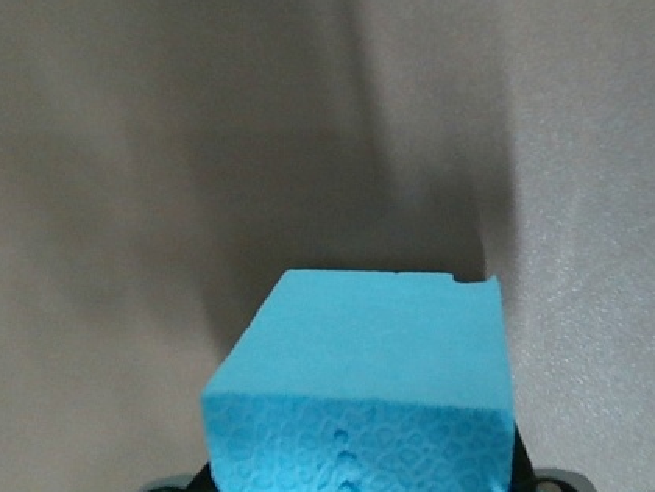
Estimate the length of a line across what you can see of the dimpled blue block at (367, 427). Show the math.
Actual size ~ 5.7 cm
Edges: (206, 427), (513, 427)
Apparent size = 513 - 206 = 307 px
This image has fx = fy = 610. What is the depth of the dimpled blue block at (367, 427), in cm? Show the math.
Depth = focal length * actual size / apparent size = 610 * 5.7 / 307 = 11.3 cm
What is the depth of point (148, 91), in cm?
16.0
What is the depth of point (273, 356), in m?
0.121
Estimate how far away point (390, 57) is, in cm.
15.8
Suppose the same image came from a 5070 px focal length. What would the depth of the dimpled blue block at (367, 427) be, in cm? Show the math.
Depth = focal length * actual size / apparent size = 5070 * 5.7 / 307 = 94.1 cm
